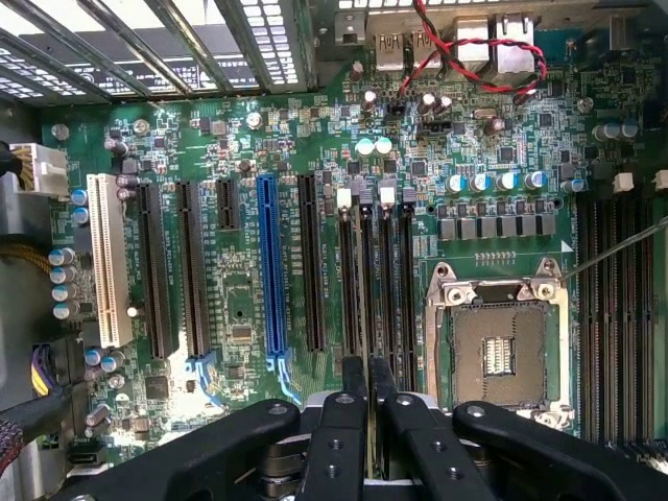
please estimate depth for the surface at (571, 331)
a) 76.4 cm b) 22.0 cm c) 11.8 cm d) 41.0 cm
b) 22.0 cm

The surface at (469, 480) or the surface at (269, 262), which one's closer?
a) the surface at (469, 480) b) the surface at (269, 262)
a) the surface at (469, 480)

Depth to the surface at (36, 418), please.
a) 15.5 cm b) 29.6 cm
a) 15.5 cm

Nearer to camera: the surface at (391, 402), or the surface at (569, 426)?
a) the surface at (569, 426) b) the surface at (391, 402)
b) the surface at (391, 402)

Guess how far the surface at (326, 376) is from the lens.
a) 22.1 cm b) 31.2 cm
a) 22.1 cm

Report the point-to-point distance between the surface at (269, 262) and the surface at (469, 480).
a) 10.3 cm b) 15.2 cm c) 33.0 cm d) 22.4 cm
b) 15.2 cm

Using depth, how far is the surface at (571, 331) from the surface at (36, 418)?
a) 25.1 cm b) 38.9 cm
a) 25.1 cm

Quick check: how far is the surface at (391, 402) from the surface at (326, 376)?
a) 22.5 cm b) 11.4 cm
b) 11.4 cm

